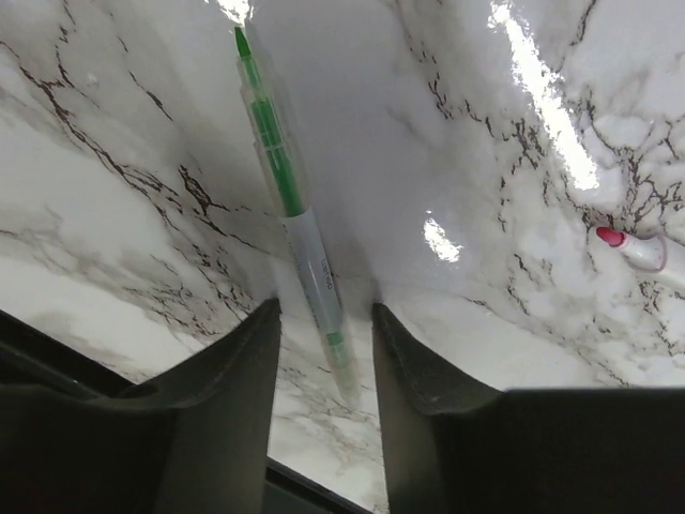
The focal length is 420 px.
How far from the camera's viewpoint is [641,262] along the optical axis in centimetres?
12.3

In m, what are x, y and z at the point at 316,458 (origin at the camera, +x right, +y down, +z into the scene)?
(-0.016, 0.106, 0.225)

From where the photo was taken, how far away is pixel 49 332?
0.164 m

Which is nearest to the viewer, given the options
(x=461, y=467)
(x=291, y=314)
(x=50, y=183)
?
(x=461, y=467)

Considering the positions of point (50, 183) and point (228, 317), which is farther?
point (228, 317)

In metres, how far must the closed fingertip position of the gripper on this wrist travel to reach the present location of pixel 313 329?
0.012

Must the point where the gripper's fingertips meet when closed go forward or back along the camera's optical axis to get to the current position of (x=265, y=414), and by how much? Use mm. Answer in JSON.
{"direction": "back", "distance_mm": 31}

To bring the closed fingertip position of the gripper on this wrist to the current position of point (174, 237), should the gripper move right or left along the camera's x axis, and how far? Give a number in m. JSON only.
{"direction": "left", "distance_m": 0.047}

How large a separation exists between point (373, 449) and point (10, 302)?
0.565ft

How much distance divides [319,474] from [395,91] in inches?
8.41

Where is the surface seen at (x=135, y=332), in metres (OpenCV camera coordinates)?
(-0.082, 0.027, 0.162)

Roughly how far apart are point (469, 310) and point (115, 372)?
0.150 m

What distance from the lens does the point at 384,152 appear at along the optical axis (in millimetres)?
111

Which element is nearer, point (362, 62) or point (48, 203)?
point (362, 62)

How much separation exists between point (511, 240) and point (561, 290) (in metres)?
0.031

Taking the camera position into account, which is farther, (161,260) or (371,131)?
(161,260)

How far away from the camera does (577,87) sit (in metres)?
0.099

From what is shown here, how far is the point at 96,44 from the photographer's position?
9.6cm

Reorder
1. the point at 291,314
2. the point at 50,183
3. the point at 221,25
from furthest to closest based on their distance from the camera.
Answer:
the point at 291,314
the point at 50,183
the point at 221,25

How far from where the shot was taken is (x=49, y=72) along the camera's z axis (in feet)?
0.329

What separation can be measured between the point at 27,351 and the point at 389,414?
16.4 cm

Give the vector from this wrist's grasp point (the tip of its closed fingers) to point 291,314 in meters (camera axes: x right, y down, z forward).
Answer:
(-0.013, 0.000, 0.003)

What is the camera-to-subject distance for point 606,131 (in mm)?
105

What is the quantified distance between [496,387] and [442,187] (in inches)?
4.02

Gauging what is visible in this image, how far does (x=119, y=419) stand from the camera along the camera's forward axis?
0.043 meters

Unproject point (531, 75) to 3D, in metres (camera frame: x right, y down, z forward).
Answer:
(0.044, -0.044, 0.097)

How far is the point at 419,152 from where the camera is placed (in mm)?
111
